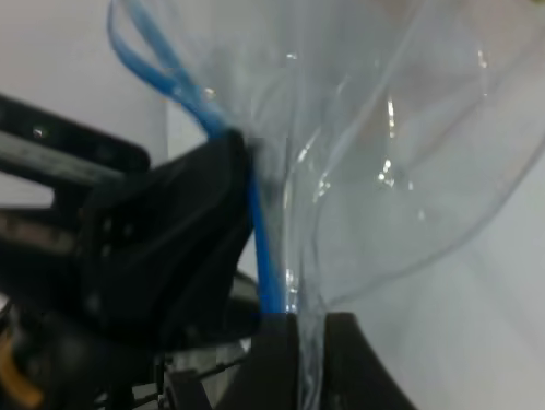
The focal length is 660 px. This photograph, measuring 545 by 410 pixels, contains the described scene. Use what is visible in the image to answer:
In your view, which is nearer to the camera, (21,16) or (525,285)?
(525,285)

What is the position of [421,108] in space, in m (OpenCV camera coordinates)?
(0.059, -0.038, 0.261)

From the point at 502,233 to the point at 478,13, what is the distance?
3.07 inches

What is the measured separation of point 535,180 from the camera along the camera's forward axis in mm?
217

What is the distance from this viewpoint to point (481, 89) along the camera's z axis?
0.764ft

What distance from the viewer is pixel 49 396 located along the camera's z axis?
10.5 centimetres

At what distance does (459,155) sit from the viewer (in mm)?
248

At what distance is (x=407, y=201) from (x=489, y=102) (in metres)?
0.061

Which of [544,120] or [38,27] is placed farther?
[38,27]

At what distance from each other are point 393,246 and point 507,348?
0.222ft

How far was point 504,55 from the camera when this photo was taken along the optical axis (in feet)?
0.724

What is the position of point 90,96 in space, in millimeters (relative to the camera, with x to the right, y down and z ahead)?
(-228, -136, 830)

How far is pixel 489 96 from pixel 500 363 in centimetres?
9.8

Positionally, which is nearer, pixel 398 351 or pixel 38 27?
pixel 398 351

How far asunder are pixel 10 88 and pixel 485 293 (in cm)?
69.9

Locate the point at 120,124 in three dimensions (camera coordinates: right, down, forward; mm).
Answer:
(-199, -106, 865)

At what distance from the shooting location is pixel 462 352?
26.8cm

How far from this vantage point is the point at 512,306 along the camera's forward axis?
0.776ft

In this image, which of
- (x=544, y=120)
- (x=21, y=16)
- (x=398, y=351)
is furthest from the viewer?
(x=21, y=16)

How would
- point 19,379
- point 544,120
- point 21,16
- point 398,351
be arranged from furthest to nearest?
1. point 21,16
2. point 398,351
3. point 544,120
4. point 19,379

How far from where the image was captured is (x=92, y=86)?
82.1 cm

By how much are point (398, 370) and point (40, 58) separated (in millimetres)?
623

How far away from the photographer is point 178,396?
0.597 meters
